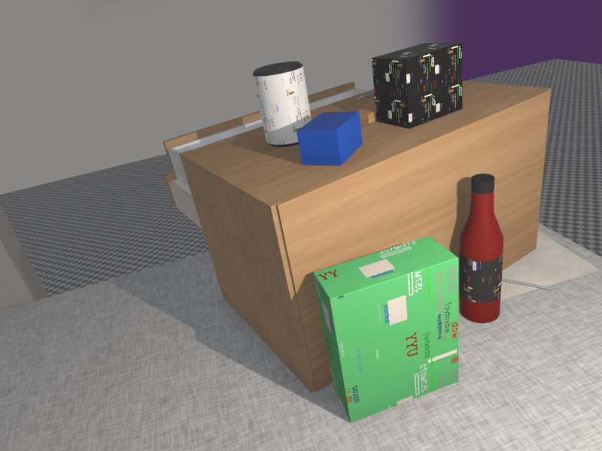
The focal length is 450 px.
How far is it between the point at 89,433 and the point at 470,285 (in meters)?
0.589

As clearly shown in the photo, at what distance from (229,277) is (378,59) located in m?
0.421

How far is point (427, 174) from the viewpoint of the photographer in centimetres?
61.5

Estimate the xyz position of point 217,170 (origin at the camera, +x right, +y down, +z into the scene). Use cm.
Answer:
(-11.7, -7.7, 63.2)

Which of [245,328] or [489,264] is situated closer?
[489,264]

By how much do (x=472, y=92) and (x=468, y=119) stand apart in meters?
0.155

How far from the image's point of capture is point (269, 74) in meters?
0.624

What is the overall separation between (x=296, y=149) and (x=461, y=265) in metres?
0.301

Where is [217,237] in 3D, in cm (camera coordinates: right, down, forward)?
(-13.7, 1.9, 73.7)

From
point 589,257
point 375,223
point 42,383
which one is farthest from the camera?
point 589,257

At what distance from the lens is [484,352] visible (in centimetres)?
64.7

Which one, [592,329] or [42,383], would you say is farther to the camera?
[42,383]

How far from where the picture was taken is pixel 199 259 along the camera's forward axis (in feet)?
3.336

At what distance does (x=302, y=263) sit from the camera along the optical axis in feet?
1.784

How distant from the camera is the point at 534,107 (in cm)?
70.0

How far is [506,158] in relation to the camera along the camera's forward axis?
0.703 m

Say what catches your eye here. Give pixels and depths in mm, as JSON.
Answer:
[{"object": "can", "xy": [282, 101], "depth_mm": 640}, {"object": "hex key", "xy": [526, 284], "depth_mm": 756}, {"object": "box", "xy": [390, 325], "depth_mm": 530}, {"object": "block", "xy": [367, 116], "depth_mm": 706}]

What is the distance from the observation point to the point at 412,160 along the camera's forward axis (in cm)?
59.1
